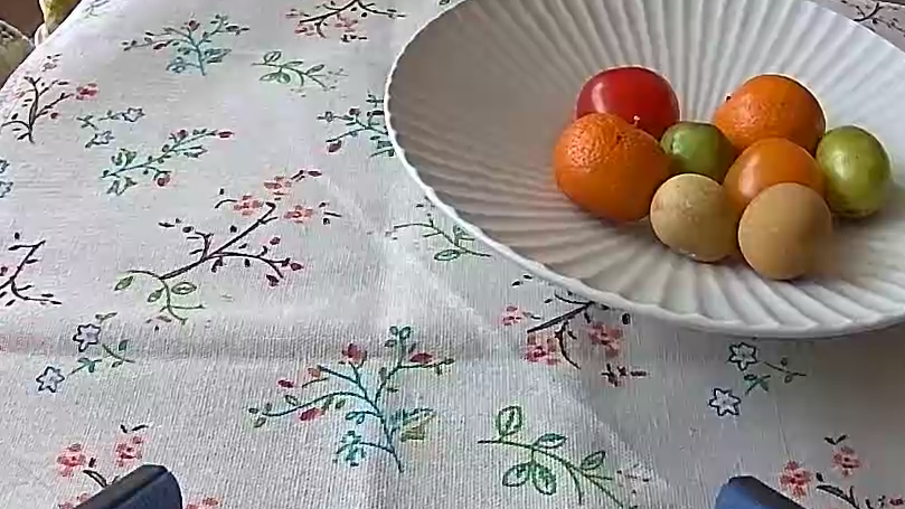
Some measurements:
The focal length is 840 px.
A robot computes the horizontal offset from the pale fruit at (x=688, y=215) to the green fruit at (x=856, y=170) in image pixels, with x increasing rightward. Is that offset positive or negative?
positive
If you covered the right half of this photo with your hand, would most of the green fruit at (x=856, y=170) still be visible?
no
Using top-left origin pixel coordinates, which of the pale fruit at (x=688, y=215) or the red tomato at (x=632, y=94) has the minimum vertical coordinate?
the red tomato
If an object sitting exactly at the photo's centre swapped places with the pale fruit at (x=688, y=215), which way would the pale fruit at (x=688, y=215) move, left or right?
left
